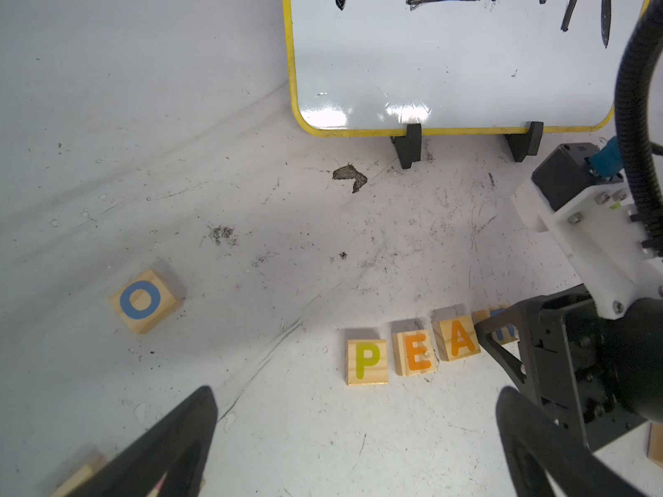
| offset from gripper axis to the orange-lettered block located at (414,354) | 4 centimeters right / 8 centimeters down |
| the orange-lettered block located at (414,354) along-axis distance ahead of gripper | 9 centimeters |
